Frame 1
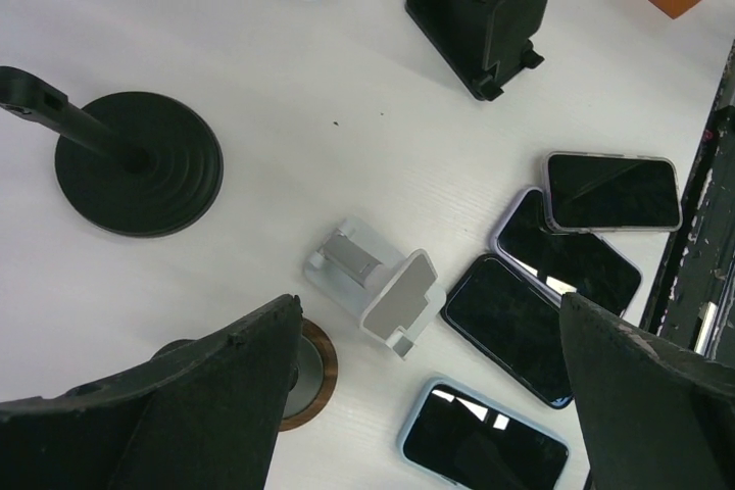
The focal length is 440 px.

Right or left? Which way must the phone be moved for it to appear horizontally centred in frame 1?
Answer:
Left.
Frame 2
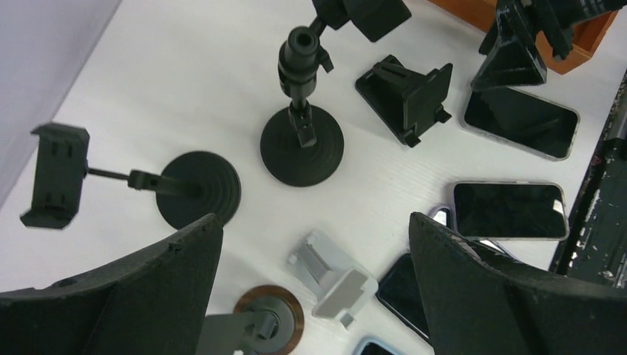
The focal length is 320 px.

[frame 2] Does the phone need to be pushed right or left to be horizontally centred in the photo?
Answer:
Left.
